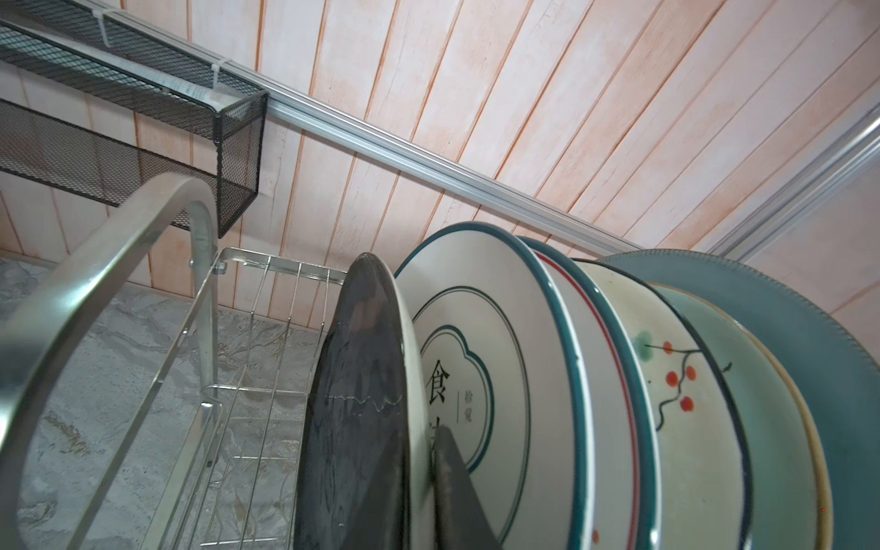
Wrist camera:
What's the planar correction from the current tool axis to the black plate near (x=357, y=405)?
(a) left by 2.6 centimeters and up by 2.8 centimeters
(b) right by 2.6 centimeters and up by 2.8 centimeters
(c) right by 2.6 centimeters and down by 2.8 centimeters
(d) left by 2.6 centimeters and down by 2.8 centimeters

(d) left by 2.6 centimeters and down by 2.8 centimeters

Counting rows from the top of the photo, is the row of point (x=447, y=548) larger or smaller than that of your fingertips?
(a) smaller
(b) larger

(b) larger

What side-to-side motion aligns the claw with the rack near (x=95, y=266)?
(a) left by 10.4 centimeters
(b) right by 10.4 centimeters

(a) left by 10.4 centimeters

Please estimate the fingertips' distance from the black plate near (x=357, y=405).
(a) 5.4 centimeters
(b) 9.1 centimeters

(a) 5.4 centimeters

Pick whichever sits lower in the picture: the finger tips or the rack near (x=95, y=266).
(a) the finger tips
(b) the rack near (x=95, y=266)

(a) the finger tips

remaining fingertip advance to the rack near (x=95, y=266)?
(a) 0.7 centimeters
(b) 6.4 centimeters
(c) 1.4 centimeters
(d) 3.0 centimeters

(d) 3.0 centimeters

